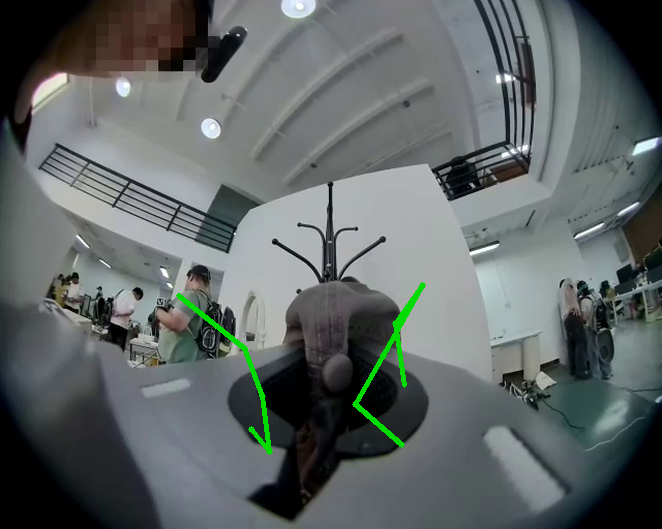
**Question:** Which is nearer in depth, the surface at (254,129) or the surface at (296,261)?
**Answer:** the surface at (296,261)

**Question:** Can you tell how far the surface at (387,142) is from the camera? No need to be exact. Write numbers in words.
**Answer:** three hundred seventy-three centimetres

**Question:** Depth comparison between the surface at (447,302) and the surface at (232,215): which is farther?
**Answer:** the surface at (232,215)

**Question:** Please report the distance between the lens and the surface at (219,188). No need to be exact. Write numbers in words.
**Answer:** three hundred ninety-five centimetres

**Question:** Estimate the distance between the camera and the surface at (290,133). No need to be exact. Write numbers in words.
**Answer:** three hundred eighty-seven centimetres

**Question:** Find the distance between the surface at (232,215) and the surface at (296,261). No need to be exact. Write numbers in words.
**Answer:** four hundred seventeen centimetres

